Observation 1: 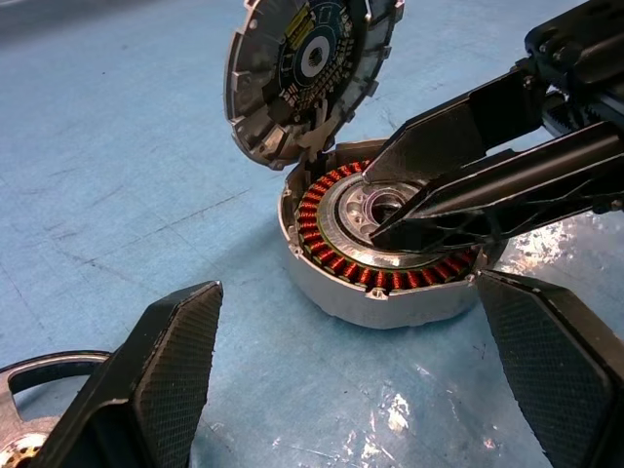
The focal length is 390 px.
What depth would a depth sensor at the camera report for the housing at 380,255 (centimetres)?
14.3 cm
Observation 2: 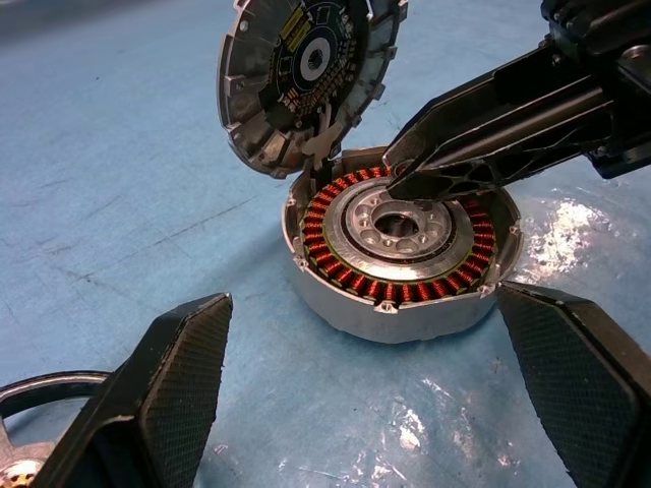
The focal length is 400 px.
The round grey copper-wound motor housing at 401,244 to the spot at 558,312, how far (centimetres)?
7.7 cm
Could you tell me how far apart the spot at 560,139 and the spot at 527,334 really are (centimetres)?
6.4 cm
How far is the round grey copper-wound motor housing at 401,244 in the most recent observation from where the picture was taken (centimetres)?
15.2 cm
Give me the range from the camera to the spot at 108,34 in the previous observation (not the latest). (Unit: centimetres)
37.2 cm
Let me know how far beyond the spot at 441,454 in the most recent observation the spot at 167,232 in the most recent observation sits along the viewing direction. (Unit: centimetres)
6.2 cm
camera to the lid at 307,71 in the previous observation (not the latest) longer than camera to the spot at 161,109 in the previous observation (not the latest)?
no
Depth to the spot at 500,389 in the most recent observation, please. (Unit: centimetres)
13.9 cm
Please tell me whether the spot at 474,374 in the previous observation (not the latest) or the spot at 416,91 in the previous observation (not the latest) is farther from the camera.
the spot at 416,91 in the previous observation (not the latest)
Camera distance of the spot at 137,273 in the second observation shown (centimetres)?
17.1 cm
